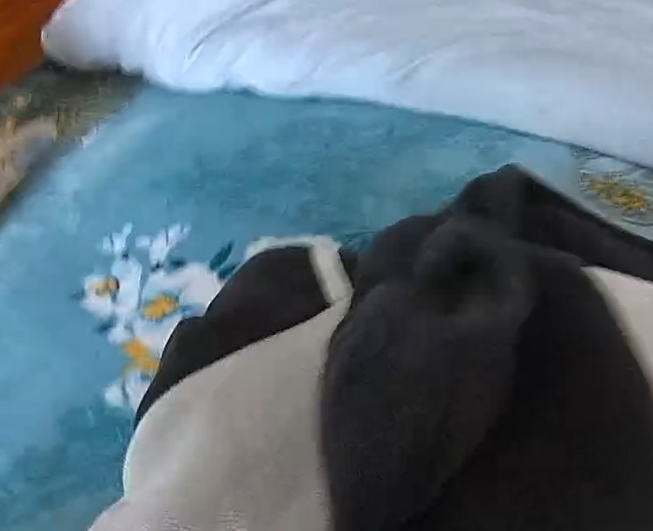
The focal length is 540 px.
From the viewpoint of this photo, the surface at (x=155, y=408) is 19 cm away.
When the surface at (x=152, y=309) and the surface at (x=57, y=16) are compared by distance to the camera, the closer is the surface at (x=152, y=309).
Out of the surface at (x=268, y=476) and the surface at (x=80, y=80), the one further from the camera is the surface at (x=80, y=80).
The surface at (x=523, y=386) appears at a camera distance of 14 cm.
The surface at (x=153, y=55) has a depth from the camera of 51 cm.
